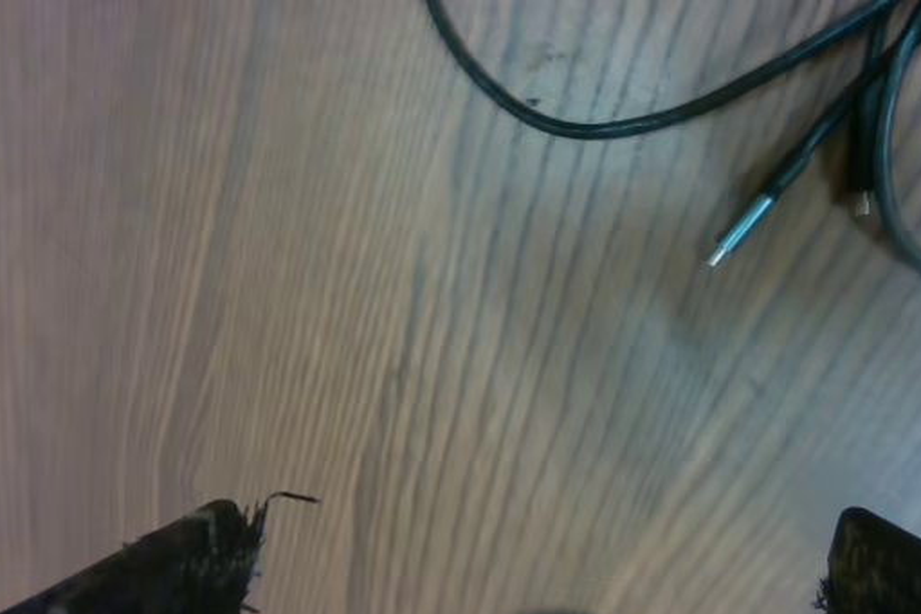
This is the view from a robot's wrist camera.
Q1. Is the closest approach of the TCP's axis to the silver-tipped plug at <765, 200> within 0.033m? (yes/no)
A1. no

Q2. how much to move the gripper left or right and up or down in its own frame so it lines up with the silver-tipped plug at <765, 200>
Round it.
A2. Go 0.07m to the right and 0.03m up.

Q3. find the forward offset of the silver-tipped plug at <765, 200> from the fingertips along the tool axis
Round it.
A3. Looks like 0.12m.

